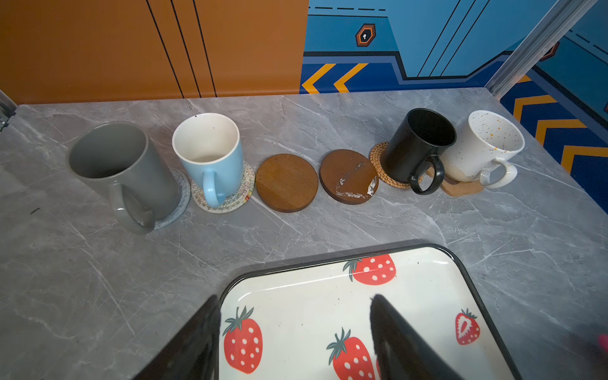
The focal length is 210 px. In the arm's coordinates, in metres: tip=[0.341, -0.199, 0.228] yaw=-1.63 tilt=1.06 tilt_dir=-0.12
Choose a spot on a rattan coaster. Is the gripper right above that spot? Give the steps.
Rattan coaster: pixel (382, 164)
Spot straight below the gripper: (274, 329)
Offset right in the image: about 0.192 m
Offset up in the image: about 0.253 m
Image right, in the arm's axes = (cos(yaw), sin(yaw)) = (cos(-1.63), sin(-1.63)) = (-0.059, -0.998)
Image up, in the arm's axes = (-sin(yaw), cos(yaw)) = (0.998, -0.059)
Move = offset right * image right + offset up * image up = 0.192 * (-0.059, -0.998) + 0.253 * (0.998, -0.059) = (0.241, -0.207) m
Goal = tip + move = (0.341, -0.199) + (0.241, -0.207) = (0.582, -0.406) m
Length of the move = sqrt(0.241^2 + (-0.207)^2) = 0.318 m
Lined up (within 0.02 m)? 0.318 >= 0.02, so no
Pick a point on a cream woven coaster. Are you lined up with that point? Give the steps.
Cream woven coaster: pixel (237, 194)
Spot straight below the gripper: (274, 329)
Offset right in the image: about -0.073 m
Offset up in the image: about 0.178 m
Image right, in the arm's axes = (cos(yaw), sin(yaw)) = (cos(-1.63), sin(-1.63)) = (-0.059, -0.998)
Image up, in the arm's axes = (-sin(yaw), cos(yaw)) = (0.998, -0.059)
Move = offset right * image right + offset up * image up = -0.073 * (-0.059, -0.998) + 0.178 * (0.998, -0.059) = (0.182, 0.062) m
Goal = tip + move = (0.341, -0.199) + (0.182, 0.062) = (0.523, -0.137) m
Length of the move = sqrt(0.182^2 + 0.062^2) = 0.192 m
Lined up (within 0.02 m)? 0.192 >= 0.02, so no
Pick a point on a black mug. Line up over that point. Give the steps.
Black mug: pixel (418, 144)
Spot straight below the gripper: (274, 329)
Offset right in the image: about 0.204 m
Offset up in the image: about 0.221 m
Image right, in the arm's axes = (cos(yaw), sin(yaw)) = (cos(-1.63), sin(-1.63)) = (-0.059, -0.998)
Image up, in the arm's axes = (-sin(yaw), cos(yaw)) = (0.998, -0.059)
Move = offset right * image right + offset up * image up = 0.204 * (-0.059, -0.998) + 0.221 * (0.998, -0.059) = (0.209, -0.217) m
Goal = tip + move = (0.341, -0.199) + (0.209, -0.217) = (0.550, -0.416) m
Length of the move = sqrt(0.209^2 + (-0.217)^2) = 0.301 m
Lined up before moving (within 0.02 m)? 0.301 >= 0.02, so no
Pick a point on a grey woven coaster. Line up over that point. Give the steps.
Grey woven coaster: pixel (179, 197)
Spot straight below the gripper: (274, 329)
Offset right in the image: about -0.160 m
Offset up in the image: about 0.165 m
Image right, in the arm's axes = (cos(yaw), sin(yaw)) = (cos(-1.63), sin(-1.63)) = (-0.059, -0.998)
Image up, in the arm's axes = (-sin(yaw), cos(yaw)) = (0.998, -0.059)
Move = offset right * image right + offset up * image up = -0.160 * (-0.059, -0.998) + 0.165 * (0.998, -0.059) = (0.174, 0.150) m
Goal = tip + move = (0.341, -0.199) + (0.174, 0.150) = (0.515, -0.049) m
Length of the move = sqrt(0.174^2 + 0.150^2) = 0.230 m
Lined up before moving (within 0.02 m)? 0.230 >= 0.02, so no
